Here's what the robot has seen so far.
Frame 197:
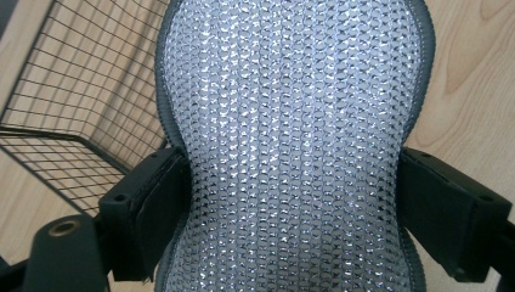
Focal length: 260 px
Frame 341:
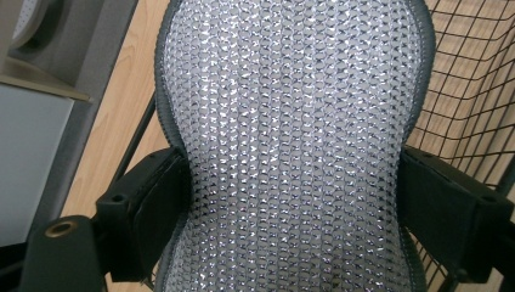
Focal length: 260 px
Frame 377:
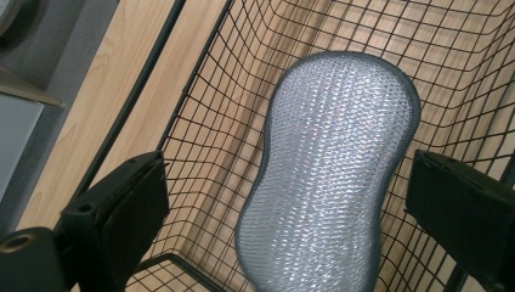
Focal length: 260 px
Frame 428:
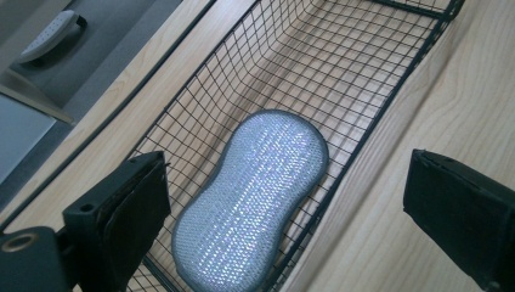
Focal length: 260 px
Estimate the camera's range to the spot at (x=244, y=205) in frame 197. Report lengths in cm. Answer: roughly 8.3 centimeters
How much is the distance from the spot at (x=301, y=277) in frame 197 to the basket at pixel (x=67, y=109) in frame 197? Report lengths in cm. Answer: roughly 33.9 centimeters
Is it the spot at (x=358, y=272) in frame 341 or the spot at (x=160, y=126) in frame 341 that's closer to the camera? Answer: the spot at (x=358, y=272) in frame 341
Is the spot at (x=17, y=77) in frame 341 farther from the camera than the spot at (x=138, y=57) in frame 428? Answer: yes
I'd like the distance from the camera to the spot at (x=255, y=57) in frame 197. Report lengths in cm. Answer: roughly 7.9 centimeters
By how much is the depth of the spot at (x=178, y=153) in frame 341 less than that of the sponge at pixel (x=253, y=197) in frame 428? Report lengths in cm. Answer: 14.1 centimeters
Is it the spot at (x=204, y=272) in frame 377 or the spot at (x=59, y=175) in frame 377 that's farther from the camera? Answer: the spot at (x=59, y=175) in frame 377
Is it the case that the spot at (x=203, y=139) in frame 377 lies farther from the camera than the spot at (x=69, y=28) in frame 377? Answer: no
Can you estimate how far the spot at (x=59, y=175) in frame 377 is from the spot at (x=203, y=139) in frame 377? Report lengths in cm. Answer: roughly 17.2 centimeters
